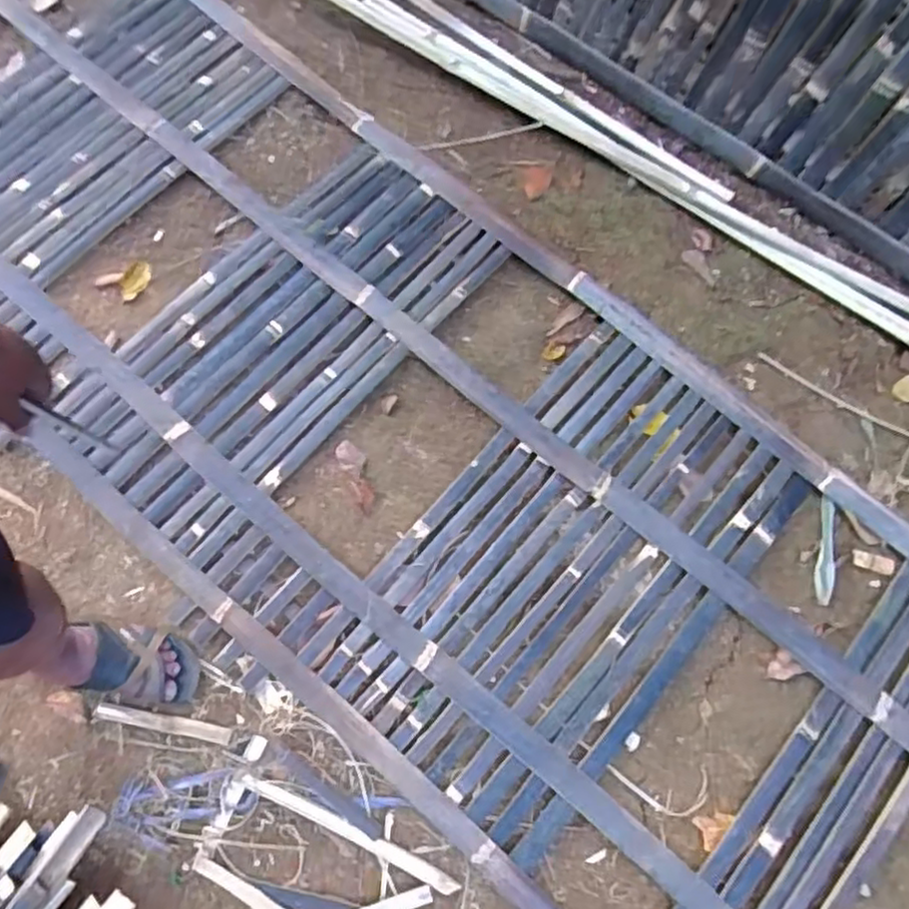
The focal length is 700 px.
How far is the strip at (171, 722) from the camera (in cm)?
108.4
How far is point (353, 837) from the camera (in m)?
1.03
